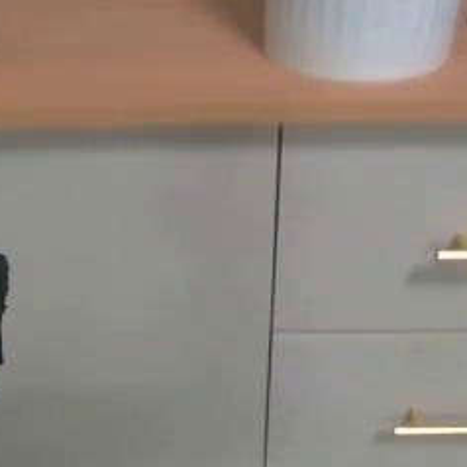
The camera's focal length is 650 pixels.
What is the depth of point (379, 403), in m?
0.638
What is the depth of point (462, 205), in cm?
49.0
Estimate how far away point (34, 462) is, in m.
0.731
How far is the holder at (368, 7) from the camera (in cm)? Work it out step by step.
Actual size ≈ 13.1 cm
Edges: (265, 7), (458, 7)
Apparent size = 458 − 265 = 193 px
Depth = focal length × actual size ÷ apparent size = 650 × 13.1 ÷ 193 = 44.1 cm
